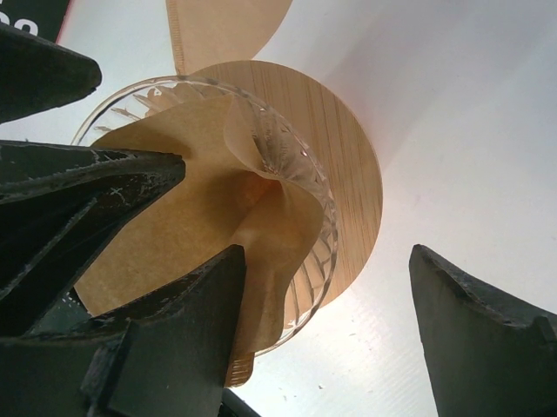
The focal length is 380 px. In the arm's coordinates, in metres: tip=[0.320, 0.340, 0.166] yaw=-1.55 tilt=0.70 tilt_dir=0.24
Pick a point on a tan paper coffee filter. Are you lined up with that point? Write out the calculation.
Tan paper coffee filter: at (232, 204)
Going straight down, the gripper lands at: (328, 251)
Error right in the picture ≈ -0.042 m
Error up in the picture ≈ 0.016 m
Picture right, in the arm's axes = (cos(yaw), sin(yaw)) = (cos(-1.55), sin(-1.55)) = (0.021, -1.000)
Picture up, in the arm's axes = (-sin(yaw), cos(yaw)) = (1.000, 0.021)
Move = error right × picture right + error up × picture up = -0.042 × (0.021, -1.000) + 0.016 × (1.000, 0.021) = (0.015, 0.042) m
Target = tip + move = (0.320, 0.340) + (0.015, 0.042) = (0.335, 0.382) m
Length of the move = √(0.015² + 0.042²) = 0.045 m
Lined up (within 0.02 m)? 0.045 ≥ 0.02, so no
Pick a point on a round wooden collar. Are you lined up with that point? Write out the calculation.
Round wooden collar: at (309, 106)
Going straight down, the gripper lands at: (328, 251)
Error right in the picture ≈ -0.011 m
Error up in the picture ≈ 0.056 m
Picture right, in the arm's axes = (cos(yaw), sin(yaw)) = (cos(-1.55), sin(-1.55)) = (0.021, -1.000)
Picture up, in the arm's axes = (-sin(yaw), cos(yaw)) = (1.000, 0.021)
Move = error right × picture right + error up × picture up = -0.011 × (0.021, -1.000) + 0.056 × (1.000, 0.021) = (0.056, 0.012) m
Target = tip + move = (0.320, 0.340) + (0.056, 0.012) = (0.376, 0.352) m
Length of the move = √(0.056² + 0.012²) = 0.057 m
Lined up (within 0.02 m)? 0.057 ≥ 0.02, so no
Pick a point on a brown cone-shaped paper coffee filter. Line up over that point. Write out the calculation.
Brown cone-shaped paper coffee filter: at (222, 29)
Going straight down, the gripper lands at: (328, 251)
Error right in the picture ≈ -0.114 m
Error up in the picture ≈ 0.123 m
Picture right, in the arm's axes = (cos(yaw), sin(yaw)) = (cos(-1.55), sin(-1.55)) = (0.021, -1.000)
Picture up, in the arm's axes = (-sin(yaw), cos(yaw)) = (1.000, 0.021)
Move = error right × picture right + error up × picture up = -0.114 × (0.021, -1.000) + 0.123 × (1.000, 0.021) = (0.121, 0.117) m
Target = tip + move = (0.320, 0.340) + (0.121, 0.117) = (0.441, 0.457) m
Length of the move = √(0.121² + 0.117²) = 0.168 m
Lined up before the move (within 0.02 m)? 0.168 ≥ 0.02, so no
